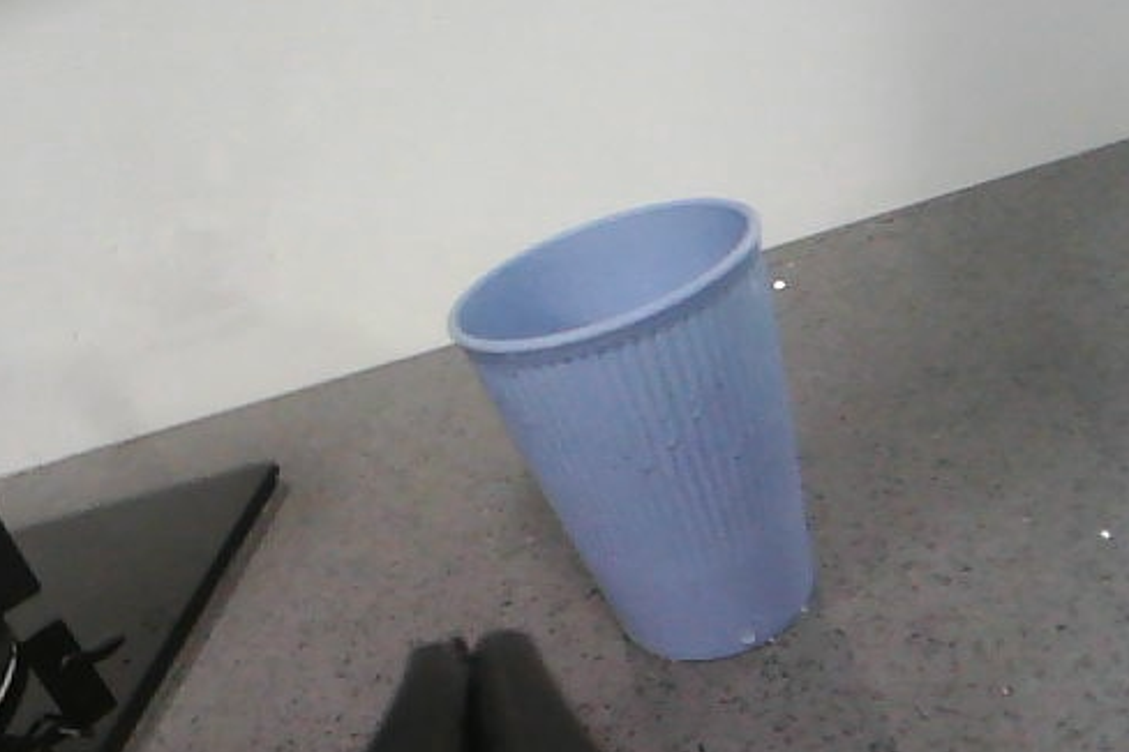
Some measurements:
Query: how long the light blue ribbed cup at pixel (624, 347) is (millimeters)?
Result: It comes to about 122 mm.
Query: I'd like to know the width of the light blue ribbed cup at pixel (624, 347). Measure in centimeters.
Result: Somewhere near 6.6 cm.
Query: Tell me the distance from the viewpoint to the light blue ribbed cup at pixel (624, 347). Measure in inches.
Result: Its depth is about 9.9 in.
